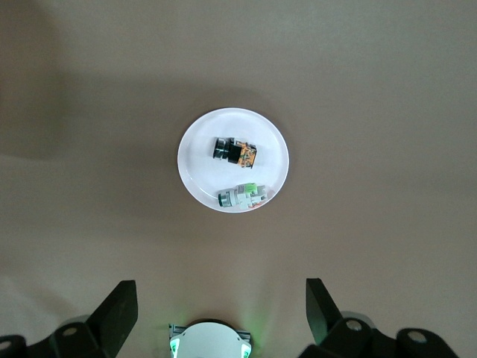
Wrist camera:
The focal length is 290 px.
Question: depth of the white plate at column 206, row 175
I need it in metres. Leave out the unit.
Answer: 0.50

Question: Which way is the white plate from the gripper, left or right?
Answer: left

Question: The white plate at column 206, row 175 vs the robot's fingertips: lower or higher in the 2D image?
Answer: higher

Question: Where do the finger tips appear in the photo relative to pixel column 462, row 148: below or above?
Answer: below

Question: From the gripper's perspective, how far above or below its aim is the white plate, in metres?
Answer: up by 0.03

